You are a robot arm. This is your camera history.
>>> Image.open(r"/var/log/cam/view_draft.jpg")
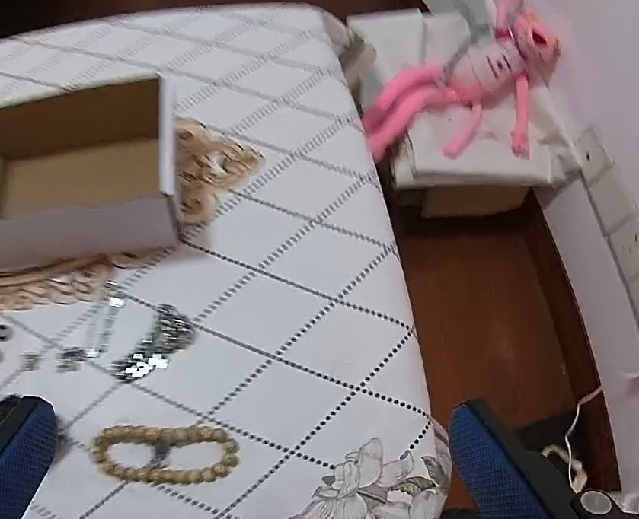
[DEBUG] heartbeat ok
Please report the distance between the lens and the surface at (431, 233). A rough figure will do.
Roughly 907 mm.
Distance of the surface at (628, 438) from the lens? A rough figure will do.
Roughly 654 mm.
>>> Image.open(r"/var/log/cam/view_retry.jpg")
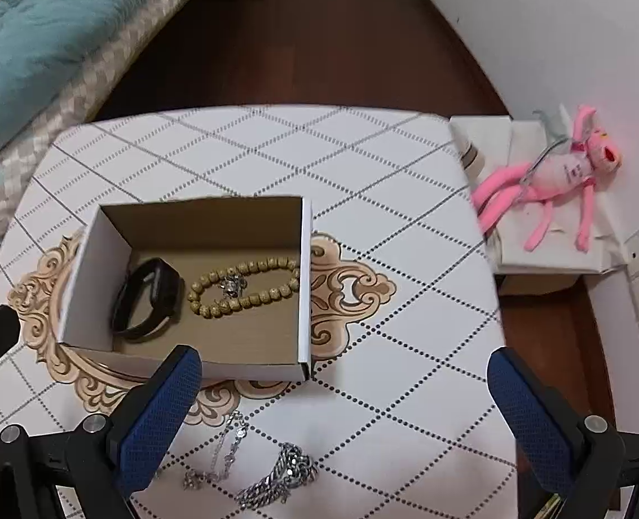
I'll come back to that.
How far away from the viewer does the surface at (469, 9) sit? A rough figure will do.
Roughly 1076 mm.
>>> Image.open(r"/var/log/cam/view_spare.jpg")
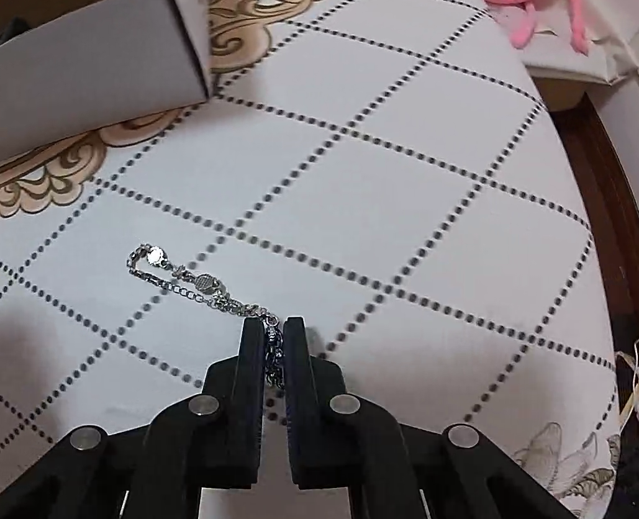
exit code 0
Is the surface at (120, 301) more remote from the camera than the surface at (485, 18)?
Nope.
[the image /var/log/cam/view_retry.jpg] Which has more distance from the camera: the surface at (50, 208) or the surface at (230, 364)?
The surface at (50, 208).
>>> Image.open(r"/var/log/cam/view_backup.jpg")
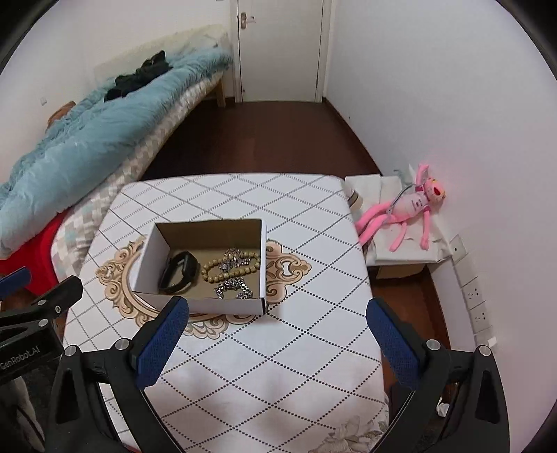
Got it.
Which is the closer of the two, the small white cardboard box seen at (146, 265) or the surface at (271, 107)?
The small white cardboard box seen at (146, 265).
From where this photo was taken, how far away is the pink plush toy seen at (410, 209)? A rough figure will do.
Roughly 677 mm.
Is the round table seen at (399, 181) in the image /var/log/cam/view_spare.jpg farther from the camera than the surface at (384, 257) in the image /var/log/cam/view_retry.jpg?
Nope.
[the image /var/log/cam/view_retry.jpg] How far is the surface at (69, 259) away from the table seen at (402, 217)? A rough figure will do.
Roughly 346 mm.
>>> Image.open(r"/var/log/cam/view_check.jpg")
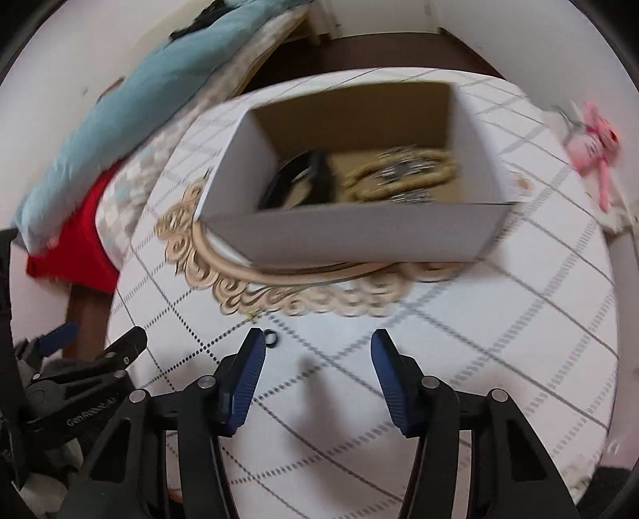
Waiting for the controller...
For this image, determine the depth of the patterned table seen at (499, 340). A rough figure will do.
Roughly 124 mm.
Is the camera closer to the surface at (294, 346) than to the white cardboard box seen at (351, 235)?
Nope.
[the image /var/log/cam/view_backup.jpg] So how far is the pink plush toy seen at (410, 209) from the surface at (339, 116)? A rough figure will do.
Roughly 1314 mm.
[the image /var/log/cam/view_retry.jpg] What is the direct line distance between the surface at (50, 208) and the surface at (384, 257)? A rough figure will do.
Roughly 391 mm.
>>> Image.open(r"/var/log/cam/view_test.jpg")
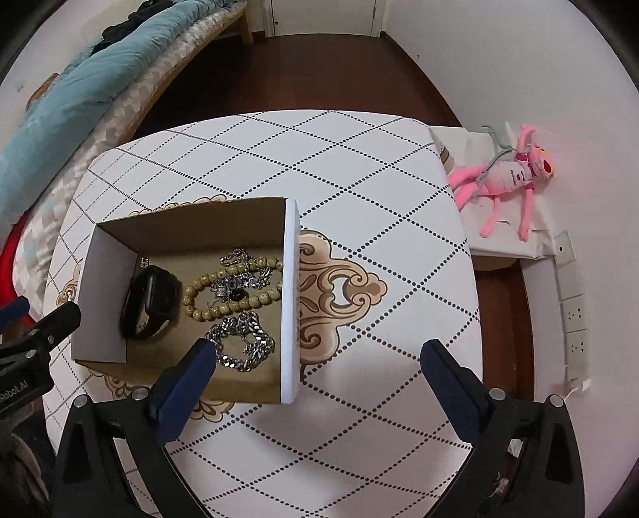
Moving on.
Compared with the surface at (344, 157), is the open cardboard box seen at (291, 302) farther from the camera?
Nope.
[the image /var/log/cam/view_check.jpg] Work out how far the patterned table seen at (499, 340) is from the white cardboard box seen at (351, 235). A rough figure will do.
Roughly 119 mm.
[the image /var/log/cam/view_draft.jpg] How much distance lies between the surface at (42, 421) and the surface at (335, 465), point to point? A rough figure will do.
Roughly 237 mm.
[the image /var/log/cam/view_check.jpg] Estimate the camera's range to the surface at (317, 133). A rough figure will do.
Roughly 194 mm.
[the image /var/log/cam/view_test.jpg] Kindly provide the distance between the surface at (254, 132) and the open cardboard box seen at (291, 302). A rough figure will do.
Roughly 236 mm.
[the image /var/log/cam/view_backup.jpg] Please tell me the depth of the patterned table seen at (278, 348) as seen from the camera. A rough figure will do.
Roughly 261 mm.
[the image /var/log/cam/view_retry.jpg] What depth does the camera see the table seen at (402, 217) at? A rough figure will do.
Roughly 321 mm.
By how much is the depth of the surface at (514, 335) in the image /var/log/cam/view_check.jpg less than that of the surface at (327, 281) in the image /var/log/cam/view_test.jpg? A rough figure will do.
80 mm.
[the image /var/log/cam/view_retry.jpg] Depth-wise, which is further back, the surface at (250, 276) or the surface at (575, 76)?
The surface at (575, 76).
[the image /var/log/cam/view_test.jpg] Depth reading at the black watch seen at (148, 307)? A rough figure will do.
Roughly 159 mm.
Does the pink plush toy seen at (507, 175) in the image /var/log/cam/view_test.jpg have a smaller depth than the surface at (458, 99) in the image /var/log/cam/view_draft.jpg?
Yep.
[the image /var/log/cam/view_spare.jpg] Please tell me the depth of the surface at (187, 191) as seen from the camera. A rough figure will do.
Roughly 145 mm.
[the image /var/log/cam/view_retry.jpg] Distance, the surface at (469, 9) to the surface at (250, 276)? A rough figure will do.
Roughly 1483 mm.
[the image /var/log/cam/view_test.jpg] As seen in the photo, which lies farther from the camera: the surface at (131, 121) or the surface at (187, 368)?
The surface at (131, 121).
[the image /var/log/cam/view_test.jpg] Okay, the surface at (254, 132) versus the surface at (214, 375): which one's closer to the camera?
The surface at (214, 375).
